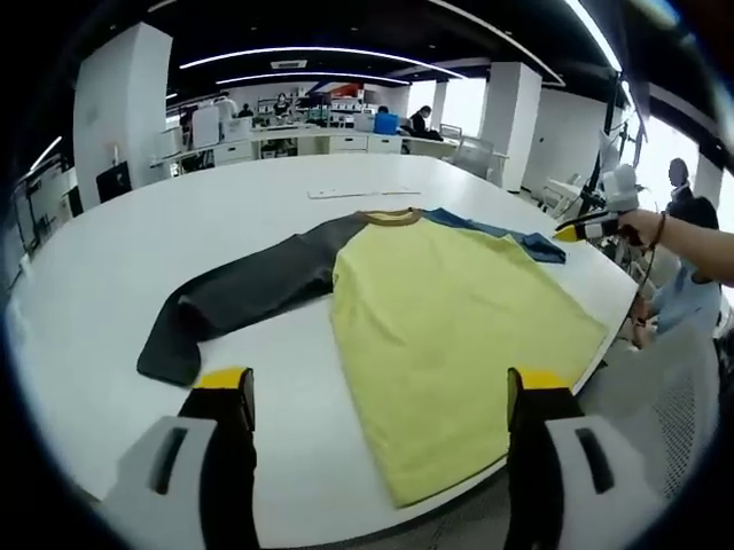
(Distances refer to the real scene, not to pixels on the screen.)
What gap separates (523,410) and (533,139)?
590.6 centimetres

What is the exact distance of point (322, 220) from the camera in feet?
1.431

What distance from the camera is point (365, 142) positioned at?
225.1cm

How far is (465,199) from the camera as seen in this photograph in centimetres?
62.8

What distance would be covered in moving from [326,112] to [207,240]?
5.821 m

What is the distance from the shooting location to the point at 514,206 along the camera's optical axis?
2.181ft

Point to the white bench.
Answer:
(115, 264)

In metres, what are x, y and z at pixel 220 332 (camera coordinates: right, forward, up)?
(-0.165, 0.209, -0.068)

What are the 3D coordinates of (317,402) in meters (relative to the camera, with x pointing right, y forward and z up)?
(-0.050, 0.173, -0.111)

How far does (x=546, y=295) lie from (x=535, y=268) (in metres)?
0.071

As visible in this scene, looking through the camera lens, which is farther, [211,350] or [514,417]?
[211,350]

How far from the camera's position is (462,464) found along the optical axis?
0.132 m

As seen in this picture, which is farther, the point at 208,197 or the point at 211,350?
the point at 208,197

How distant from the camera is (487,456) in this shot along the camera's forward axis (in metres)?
0.136

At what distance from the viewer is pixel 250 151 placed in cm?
184.6

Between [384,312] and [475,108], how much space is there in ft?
19.967

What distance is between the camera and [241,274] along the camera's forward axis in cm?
28.0

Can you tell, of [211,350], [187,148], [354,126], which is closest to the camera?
[211,350]
